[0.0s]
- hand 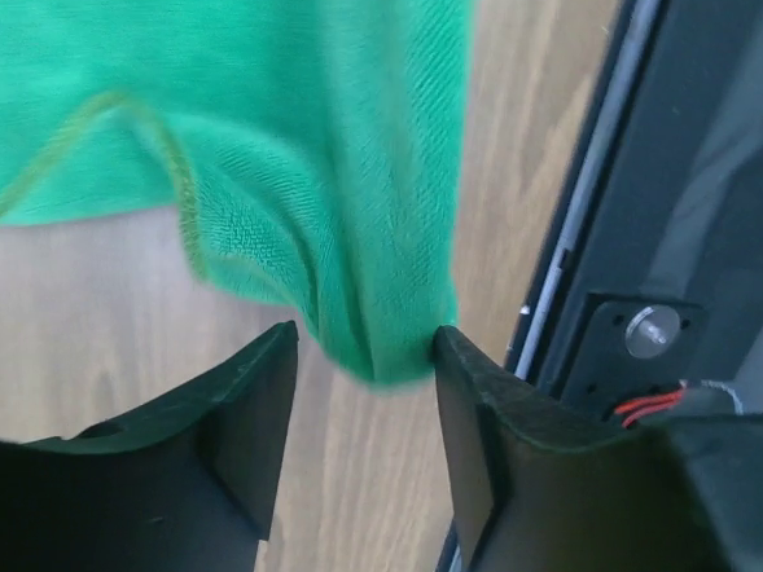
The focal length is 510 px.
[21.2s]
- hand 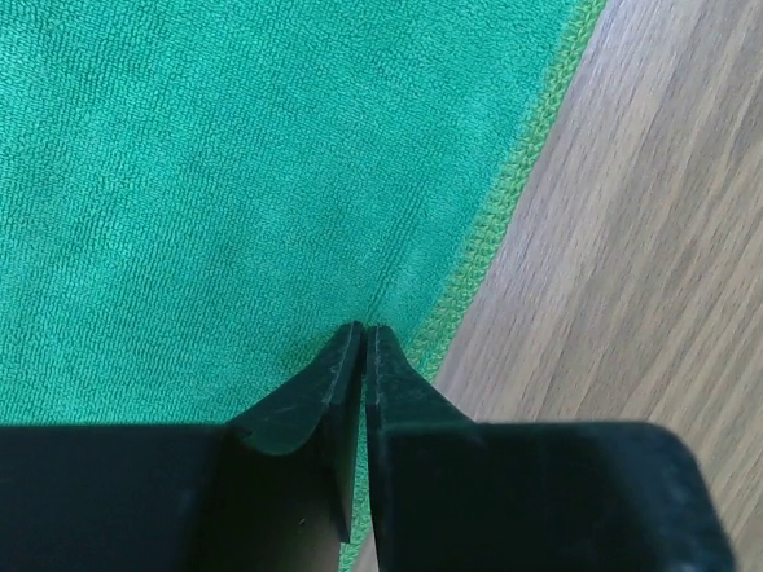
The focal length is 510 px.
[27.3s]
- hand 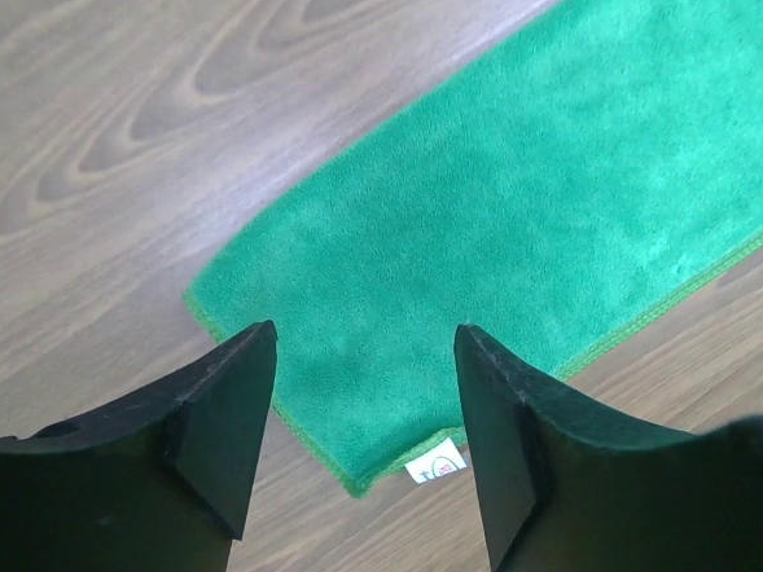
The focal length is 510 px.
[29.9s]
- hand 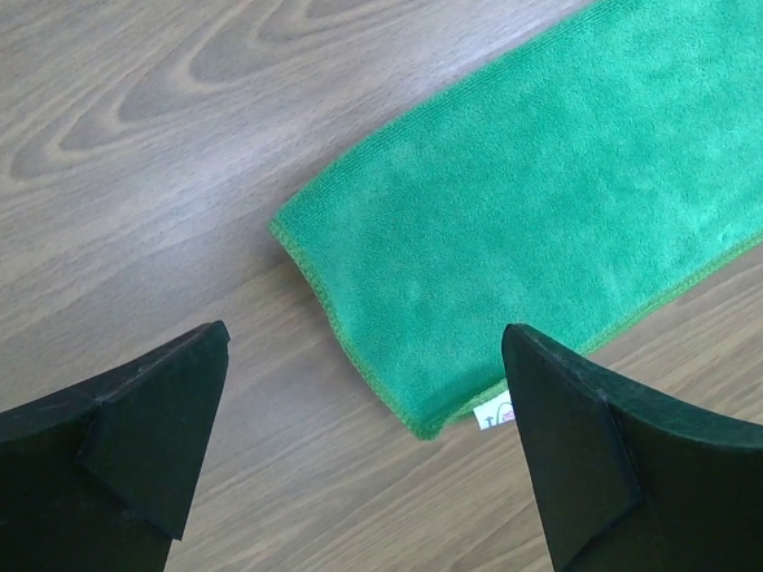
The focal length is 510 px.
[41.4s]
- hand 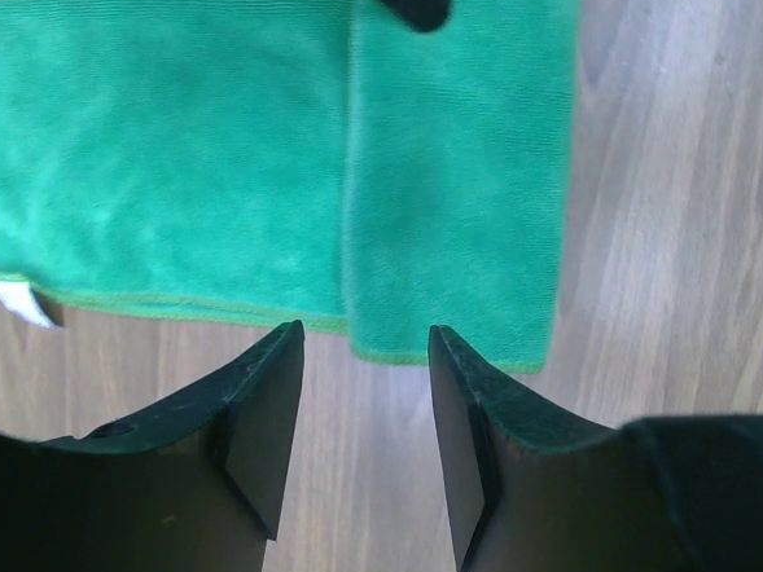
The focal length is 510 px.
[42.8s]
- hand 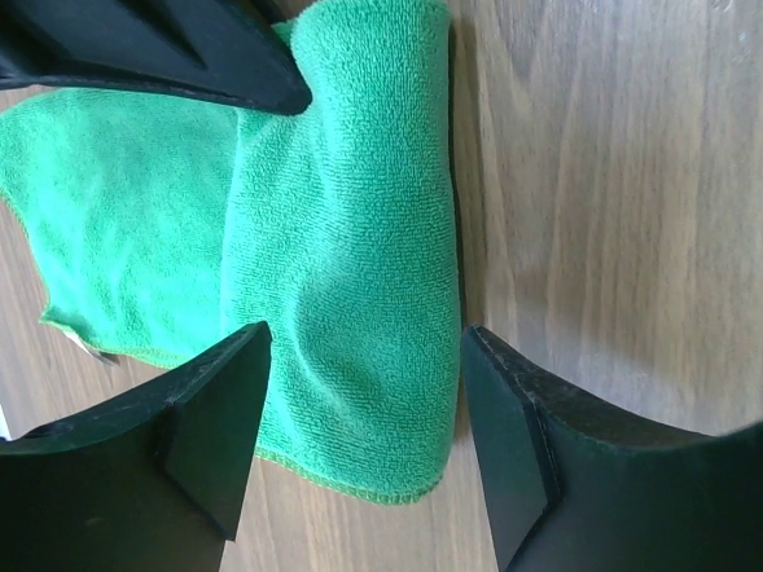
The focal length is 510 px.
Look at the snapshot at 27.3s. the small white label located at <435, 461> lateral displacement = 0.03 meters right
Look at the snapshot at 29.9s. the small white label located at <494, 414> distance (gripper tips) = 0.12 meters
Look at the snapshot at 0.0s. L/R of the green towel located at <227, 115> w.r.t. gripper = left
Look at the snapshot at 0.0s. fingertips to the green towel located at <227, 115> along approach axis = 0.07 meters
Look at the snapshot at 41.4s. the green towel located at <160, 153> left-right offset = 0.10 meters left
